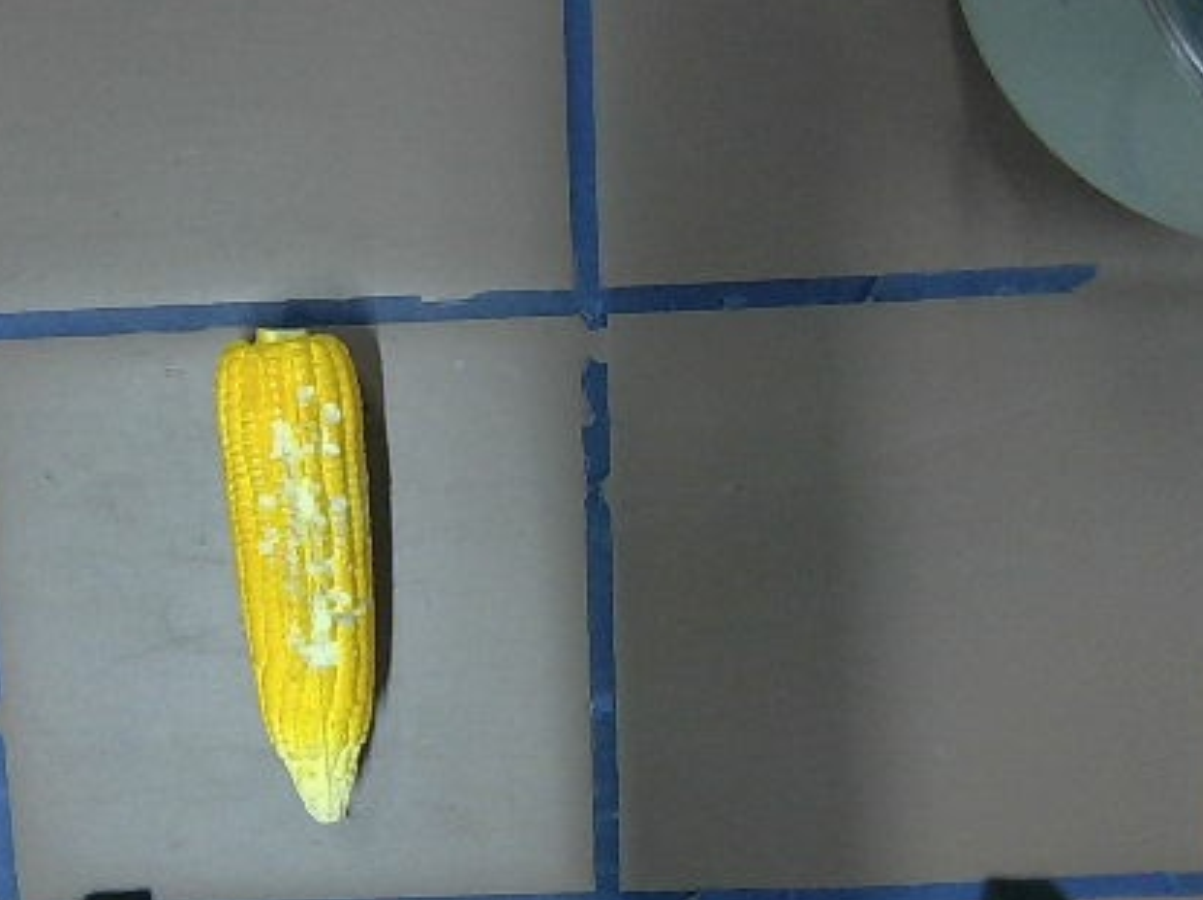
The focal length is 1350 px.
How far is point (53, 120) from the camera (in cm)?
48.9
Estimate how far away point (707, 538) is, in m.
0.506
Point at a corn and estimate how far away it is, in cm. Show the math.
Pixel: (292, 436)
Edges: (283, 333), (321, 819)
Size in pixels = √((321 − 283)² + (819 − 333)²) = 487 px
Real size ≈ 18.0 cm
Distance from the camera = focal length × real size ÷ size in pixels = 1350 × 18.0 ÷ 487 = 49.9 cm
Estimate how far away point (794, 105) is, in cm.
48.2
